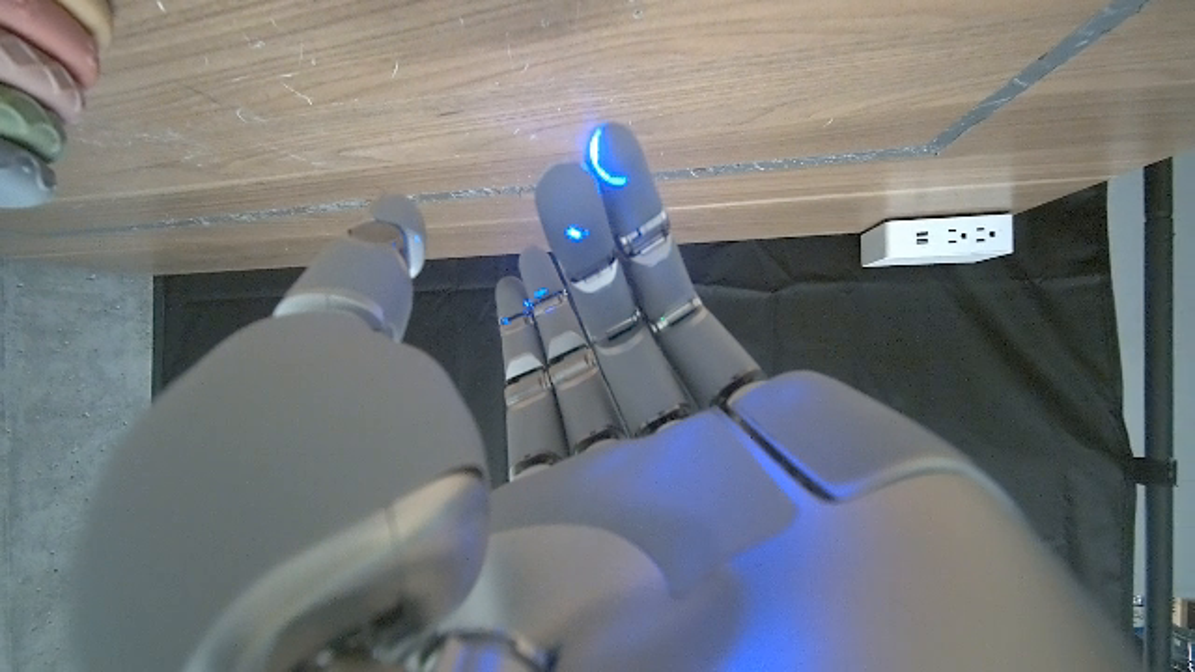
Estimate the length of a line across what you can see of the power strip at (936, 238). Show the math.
Actual size ≈ 5.3 cm
Edges: (936, 219), (938, 264)
Size in pixels = √((938 - 936)² + (264 - 219)²) = 45 px
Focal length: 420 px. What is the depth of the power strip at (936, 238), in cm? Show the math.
Distance from the camera = focal length × actual size / size in pixels = 420 × 5.3 / 45 = 49.5 cm
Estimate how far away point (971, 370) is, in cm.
54.6
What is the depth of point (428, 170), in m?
0.358
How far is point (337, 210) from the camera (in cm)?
44.9
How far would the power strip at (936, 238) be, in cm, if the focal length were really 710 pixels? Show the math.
Distance from the camera = focal length × actual size / size in pixels = 710 × 5.3 / 45 = 83.6 cm
